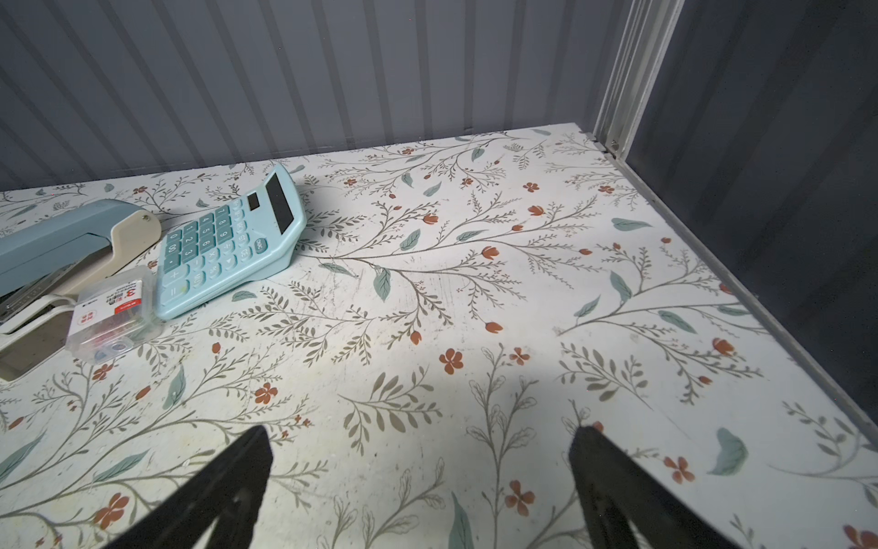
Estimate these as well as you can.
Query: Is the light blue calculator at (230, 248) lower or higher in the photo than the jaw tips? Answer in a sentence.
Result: The light blue calculator at (230, 248) is higher in the photo.
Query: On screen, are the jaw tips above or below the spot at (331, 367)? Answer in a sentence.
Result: In the photo, the jaw tips are below the spot at (331, 367).
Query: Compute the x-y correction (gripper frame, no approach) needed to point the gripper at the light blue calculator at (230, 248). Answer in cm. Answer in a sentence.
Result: The gripper should go 17.8 cm to the left and 2.2 cm down.
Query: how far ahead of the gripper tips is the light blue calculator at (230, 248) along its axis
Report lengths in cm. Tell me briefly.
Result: 19.3 cm from the fingertips.
